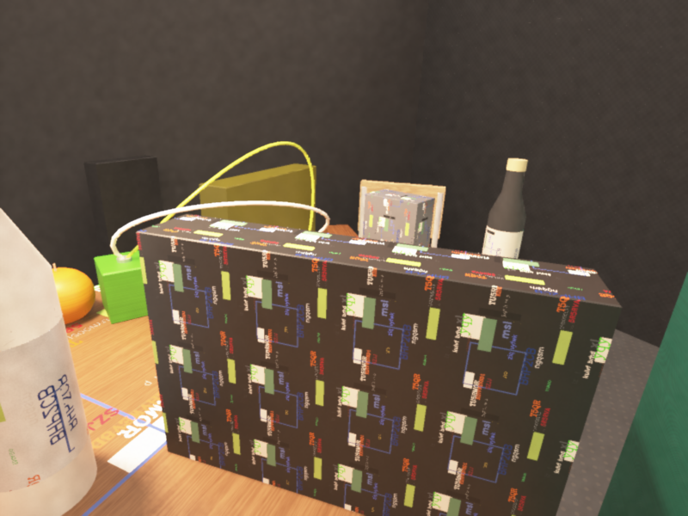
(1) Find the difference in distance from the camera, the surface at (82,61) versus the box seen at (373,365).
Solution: 75.8 inches farther.
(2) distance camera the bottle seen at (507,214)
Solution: It's roughly 26.5 inches from the lens.
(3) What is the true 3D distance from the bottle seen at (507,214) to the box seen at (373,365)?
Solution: It's about 19.5 inches.
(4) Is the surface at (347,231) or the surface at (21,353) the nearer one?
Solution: the surface at (21,353)
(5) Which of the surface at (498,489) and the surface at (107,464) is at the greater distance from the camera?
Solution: The surface at (107,464) is further.
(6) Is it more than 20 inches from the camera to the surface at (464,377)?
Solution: No.
